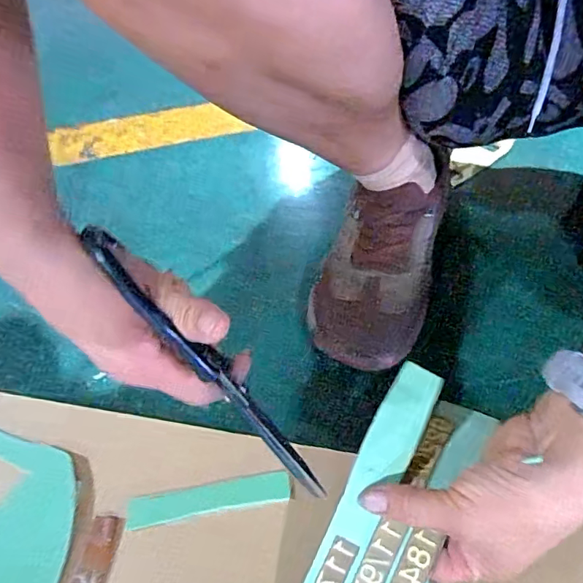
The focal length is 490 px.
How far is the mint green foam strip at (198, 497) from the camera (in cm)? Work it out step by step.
Edge pixels: (125, 515), (291, 484)
Actual size ~ 11.4 cm
Apparent size = sqrt((291 - 125)**2 + (515 - 484)**2) = 169 px
Depth = focal length * actual size / apparent size = 490 * 11.4 / 169 = 33.1 cm
